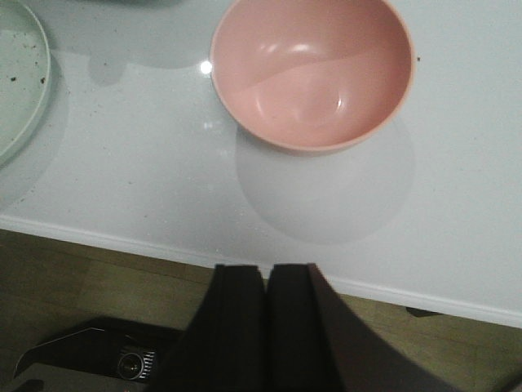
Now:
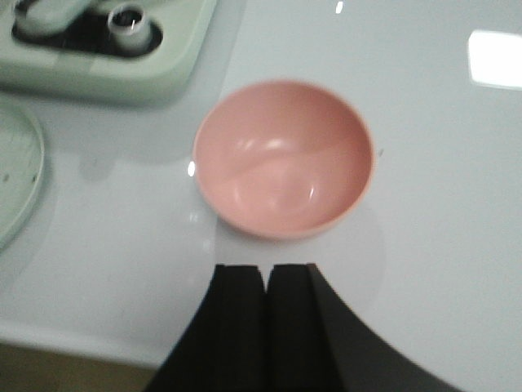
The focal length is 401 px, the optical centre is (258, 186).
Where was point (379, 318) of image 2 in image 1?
[400, 232]
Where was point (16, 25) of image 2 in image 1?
out of view
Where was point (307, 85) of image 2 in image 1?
out of view
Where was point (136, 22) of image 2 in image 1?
out of view
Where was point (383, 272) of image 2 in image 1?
[408, 188]
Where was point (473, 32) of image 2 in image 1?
out of view
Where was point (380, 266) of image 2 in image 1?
[405, 182]
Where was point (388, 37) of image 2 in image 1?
out of view
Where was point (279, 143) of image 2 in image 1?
[305, 46]
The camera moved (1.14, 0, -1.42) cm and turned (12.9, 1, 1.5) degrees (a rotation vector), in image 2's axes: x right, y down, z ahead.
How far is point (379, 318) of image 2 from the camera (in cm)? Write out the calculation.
Same point in image 1: (400, 232)
Lens distortion: small
Corrected for the turn = (400, 232) rotated by (-12.9, -1, -1.5) degrees = (402, 323)
Parallax in x = 402 - 379 = 23 px
Pixels from centre = 402 - 258 = 144 px
Depth = (focal length × move right - pixels from centre × move ahead) / parallax = (401 × 1.14 - 144 × (-1.42)) / 23 = (457.14 - (-204.48)) / 23 = 661.62 / 23 = 28.8 cm
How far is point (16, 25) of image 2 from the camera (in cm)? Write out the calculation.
Same point in image 1: out of view, so can't triangulate
Depth ≈ 34.9 cm
